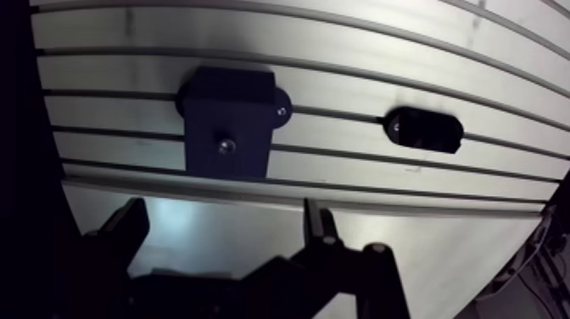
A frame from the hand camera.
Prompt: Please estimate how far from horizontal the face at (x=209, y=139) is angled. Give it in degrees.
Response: 1

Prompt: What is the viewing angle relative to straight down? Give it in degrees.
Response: 37

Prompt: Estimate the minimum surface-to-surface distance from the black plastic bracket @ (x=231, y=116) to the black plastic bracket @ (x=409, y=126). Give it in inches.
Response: 4.0

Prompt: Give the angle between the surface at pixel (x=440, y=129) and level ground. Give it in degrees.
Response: 68

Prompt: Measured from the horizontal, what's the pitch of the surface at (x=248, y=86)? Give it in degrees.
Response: 89

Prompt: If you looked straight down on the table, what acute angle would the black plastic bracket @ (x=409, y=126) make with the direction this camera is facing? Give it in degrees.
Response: 89

